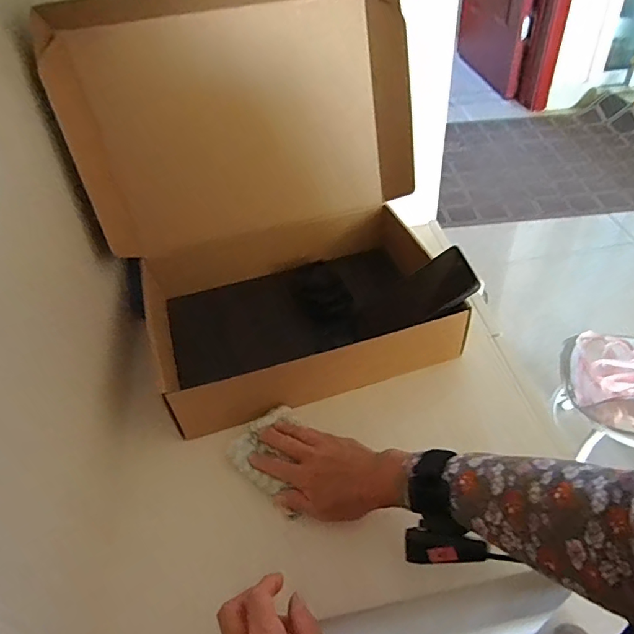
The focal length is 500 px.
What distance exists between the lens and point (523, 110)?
237.1cm

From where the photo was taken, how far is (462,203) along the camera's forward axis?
5.595 ft

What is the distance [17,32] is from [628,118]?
2.308m

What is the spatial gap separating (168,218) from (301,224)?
0.619 feet

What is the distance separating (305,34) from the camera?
0.664 metres

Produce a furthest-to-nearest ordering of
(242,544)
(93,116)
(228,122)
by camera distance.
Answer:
1. (228,122)
2. (93,116)
3. (242,544)

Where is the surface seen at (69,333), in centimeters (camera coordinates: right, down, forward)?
(-23.7, 1.9, 50.1)

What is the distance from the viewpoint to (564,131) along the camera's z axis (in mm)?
2151

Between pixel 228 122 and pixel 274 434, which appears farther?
pixel 228 122

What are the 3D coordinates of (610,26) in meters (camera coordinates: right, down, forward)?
(1.253, -1.217, 2.165)

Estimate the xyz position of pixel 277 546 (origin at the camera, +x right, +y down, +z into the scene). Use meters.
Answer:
(-0.042, 0.252, 0.523)

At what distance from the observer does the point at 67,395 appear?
0.471 meters

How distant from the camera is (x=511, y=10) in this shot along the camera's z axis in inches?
94.18

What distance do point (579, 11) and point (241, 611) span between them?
8.333 feet

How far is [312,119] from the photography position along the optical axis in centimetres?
71.8

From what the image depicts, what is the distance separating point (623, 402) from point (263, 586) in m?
0.706

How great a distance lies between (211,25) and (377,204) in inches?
11.83

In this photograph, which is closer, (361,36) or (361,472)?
(361,472)

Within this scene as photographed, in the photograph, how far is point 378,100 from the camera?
0.677 meters

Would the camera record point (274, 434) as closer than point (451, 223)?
Yes

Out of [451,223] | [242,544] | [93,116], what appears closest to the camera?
[242,544]

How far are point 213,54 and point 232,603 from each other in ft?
2.016

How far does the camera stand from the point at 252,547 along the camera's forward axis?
1.690ft
